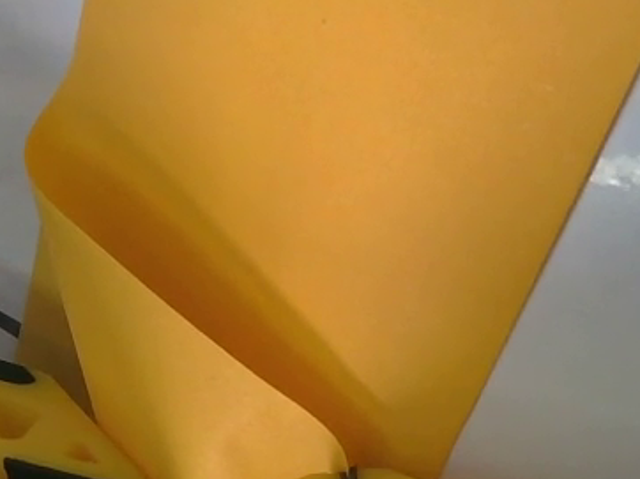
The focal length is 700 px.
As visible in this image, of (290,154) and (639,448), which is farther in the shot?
(290,154)

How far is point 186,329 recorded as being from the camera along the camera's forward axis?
109 mm

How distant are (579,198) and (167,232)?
0.226 ft

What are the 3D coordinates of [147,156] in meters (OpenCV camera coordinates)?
(-0.029, -0.014, 0.119)

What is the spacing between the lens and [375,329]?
93 mm

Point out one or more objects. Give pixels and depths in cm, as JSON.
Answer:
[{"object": "paper", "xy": [372, 124], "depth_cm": 9.0}]

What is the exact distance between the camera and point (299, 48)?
0.096 m

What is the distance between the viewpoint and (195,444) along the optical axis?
107mm

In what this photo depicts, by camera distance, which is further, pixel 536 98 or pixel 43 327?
pixel 43 327

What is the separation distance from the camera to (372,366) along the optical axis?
0.093 m

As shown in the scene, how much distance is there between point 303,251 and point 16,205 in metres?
0.080

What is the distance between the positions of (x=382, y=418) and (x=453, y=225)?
0.093ft

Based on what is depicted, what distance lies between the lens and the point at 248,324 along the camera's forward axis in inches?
4.23

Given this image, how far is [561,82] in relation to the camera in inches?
2.91

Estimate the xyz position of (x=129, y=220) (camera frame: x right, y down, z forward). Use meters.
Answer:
(-0.033, -0.003, 0.124)

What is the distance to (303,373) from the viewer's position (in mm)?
101

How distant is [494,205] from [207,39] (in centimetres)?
5.3

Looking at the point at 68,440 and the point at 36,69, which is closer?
the point at 68,440
